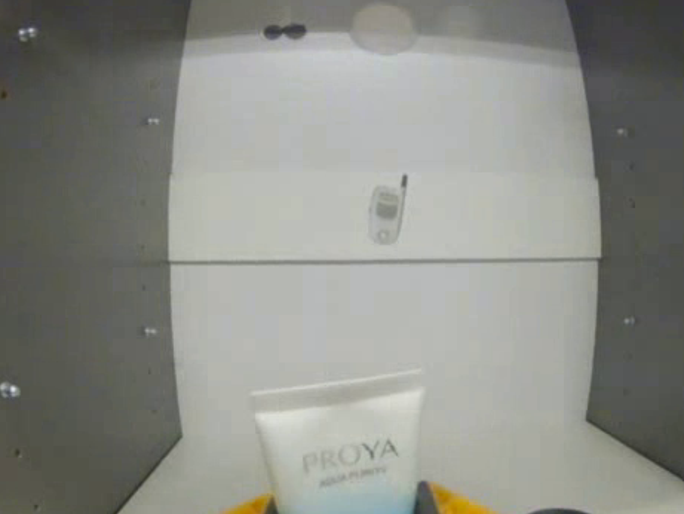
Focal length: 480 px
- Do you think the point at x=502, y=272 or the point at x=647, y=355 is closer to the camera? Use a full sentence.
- In the depth comparison of the point at x=502, y=272 and the point at x=647, y=355, the closer one is the point at x=647, y=355.
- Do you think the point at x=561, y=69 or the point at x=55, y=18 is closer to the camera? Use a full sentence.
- In the depth comparison of the point at x=561, y=69 and the point at x=55, y=18, the closer one is the point at x=55, y=18.
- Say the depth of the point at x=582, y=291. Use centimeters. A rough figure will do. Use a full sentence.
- Along the camera's viewing axis, the point at x=582, y=291 is 39 centimeters out.
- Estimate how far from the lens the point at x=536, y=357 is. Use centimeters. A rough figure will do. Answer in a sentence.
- The camera's distance to the point at x=536, y=357 comes out to 38 centimeters.
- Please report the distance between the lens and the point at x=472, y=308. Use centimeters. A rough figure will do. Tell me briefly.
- The point at x=472, y=308 is at a depth of 38 centimeters.
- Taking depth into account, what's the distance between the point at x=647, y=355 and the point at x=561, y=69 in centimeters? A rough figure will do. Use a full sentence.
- The distance separating the point at x=647, y=355 and the point at x=561, y=69 is roughly 31 centimeters.
